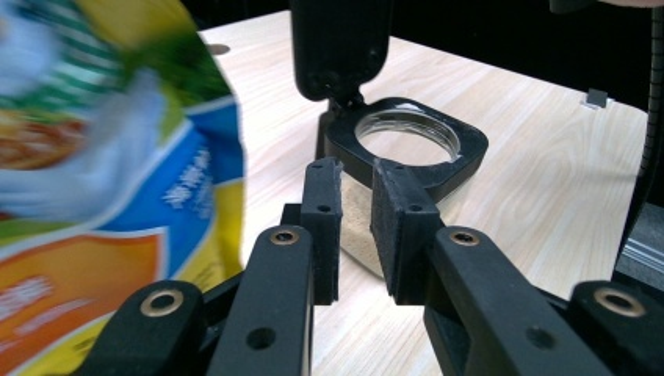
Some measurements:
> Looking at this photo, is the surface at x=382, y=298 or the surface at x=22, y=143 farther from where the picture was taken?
surface at x=382, y=298
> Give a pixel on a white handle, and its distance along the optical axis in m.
Not in this picture
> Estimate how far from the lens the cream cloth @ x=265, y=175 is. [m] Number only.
Not found
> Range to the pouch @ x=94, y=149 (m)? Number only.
0.069
